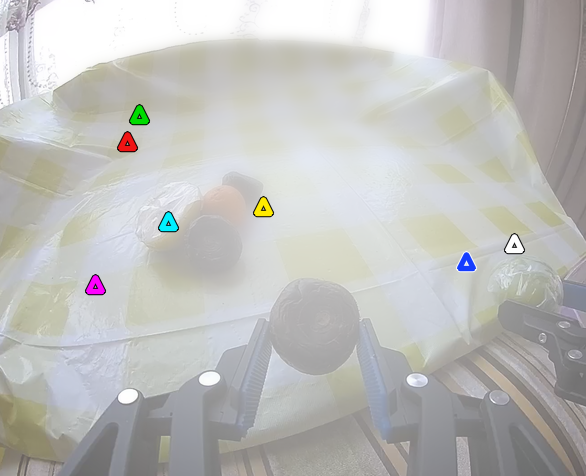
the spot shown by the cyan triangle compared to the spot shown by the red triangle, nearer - The spot shown by the cyan triangle
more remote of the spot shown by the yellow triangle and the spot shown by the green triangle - The spot shown by the green triangle
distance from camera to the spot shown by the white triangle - 212 millimeters
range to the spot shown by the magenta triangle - 174 millimeters
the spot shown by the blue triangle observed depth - 192 millimeters
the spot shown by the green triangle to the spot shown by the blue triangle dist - 568 millimeters
